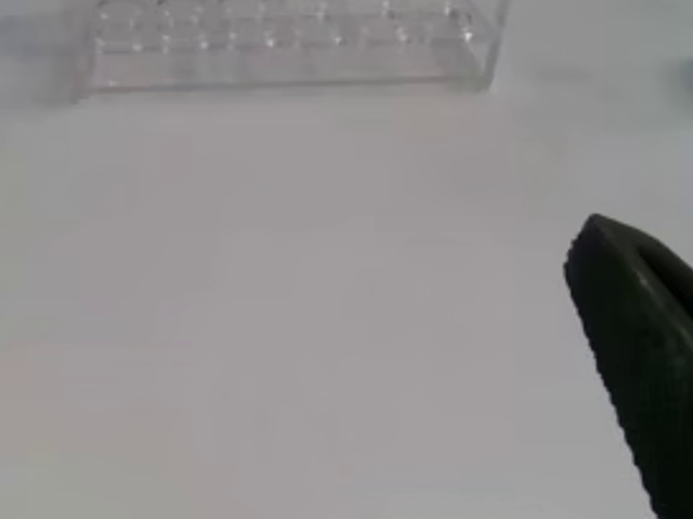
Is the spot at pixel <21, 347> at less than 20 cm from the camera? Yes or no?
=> No.
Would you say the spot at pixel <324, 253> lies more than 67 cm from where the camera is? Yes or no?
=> No.
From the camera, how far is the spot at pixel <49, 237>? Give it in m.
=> 0.351 m.
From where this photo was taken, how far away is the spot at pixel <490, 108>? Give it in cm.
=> 47.3 cm.
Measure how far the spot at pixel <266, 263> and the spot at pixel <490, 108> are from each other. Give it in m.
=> 0.183 m.
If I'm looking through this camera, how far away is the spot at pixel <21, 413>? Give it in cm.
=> 27.6 cm.
